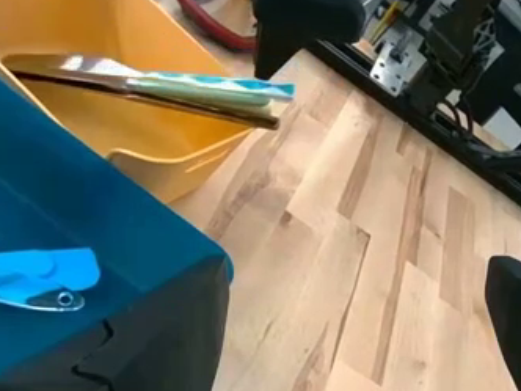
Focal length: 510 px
Question: How far is the teal bin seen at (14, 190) beyond where the jaws currently end, along the gripper axis, in inches? Just the number.
Answer: 8.2

Question: The gripper needs to line up with the teal bin; what side-to-side move does that take, in inches? Just the number. Count left as positive.
Answer: +8.0

